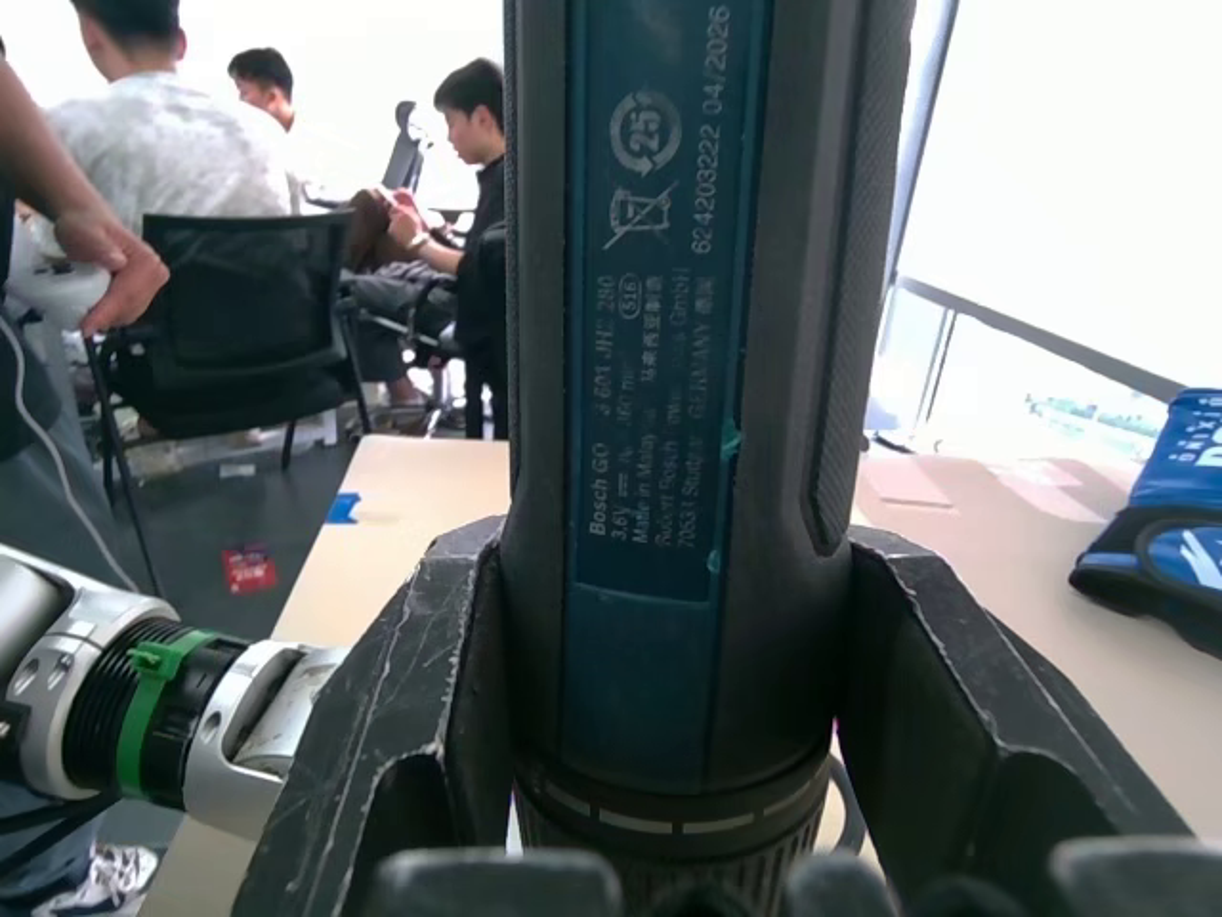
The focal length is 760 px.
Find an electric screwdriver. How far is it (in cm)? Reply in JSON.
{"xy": [701, 148], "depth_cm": 5.8}
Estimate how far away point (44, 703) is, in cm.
22.3
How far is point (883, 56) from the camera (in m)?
0.06
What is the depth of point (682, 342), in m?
0.06
